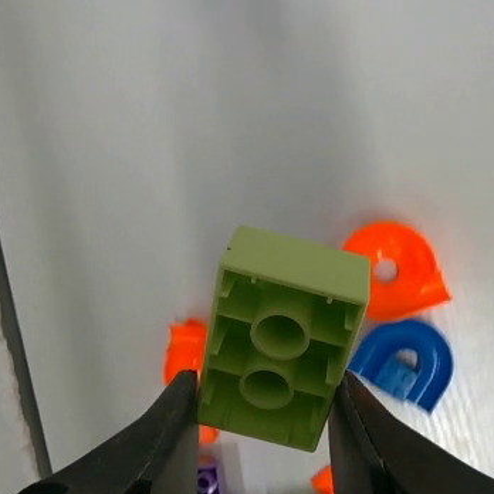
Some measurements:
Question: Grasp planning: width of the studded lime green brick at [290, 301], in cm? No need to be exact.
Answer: 3

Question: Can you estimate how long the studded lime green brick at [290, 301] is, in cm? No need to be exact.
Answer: 5

